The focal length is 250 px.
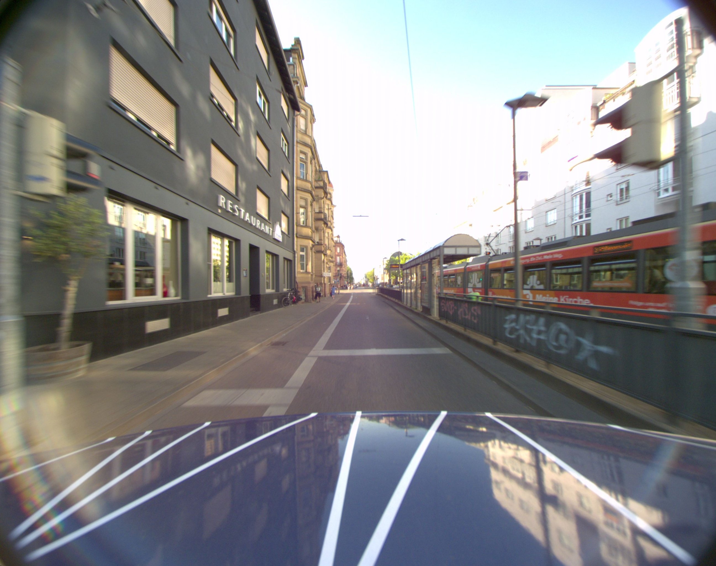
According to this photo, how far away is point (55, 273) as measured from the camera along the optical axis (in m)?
3.85

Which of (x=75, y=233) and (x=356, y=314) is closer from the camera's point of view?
(x=75, y=233)

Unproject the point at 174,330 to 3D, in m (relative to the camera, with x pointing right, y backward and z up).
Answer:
(-4.96, -6.77, -1.19)

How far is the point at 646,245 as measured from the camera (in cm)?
707

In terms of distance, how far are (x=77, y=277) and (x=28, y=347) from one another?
1301 millimetres

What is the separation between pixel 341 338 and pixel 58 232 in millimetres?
6187

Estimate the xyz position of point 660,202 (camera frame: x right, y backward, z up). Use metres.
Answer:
(19.90, -16.61, 5.51)

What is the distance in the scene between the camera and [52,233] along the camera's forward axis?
3791mm

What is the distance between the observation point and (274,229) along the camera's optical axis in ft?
48.9

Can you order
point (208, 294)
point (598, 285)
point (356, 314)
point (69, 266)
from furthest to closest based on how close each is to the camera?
1. point (356, 314)
2. point (598, 285)
3. point (208, 294)
4. point (69, 266)

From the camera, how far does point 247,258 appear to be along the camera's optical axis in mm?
11513

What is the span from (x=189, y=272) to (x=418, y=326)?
7.75 metres

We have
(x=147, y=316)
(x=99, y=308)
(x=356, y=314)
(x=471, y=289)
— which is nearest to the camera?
(x=99, y=308)

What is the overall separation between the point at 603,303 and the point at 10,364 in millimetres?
14050

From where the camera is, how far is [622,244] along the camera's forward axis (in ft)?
25.5

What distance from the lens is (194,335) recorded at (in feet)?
24.9

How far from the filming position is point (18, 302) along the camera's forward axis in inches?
153

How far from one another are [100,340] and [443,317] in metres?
8.24

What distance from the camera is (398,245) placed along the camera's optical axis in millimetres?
17963

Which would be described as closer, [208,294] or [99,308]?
[99,308]

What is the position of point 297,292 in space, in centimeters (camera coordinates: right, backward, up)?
(-450, -1830, -47)

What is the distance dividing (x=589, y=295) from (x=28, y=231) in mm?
14148
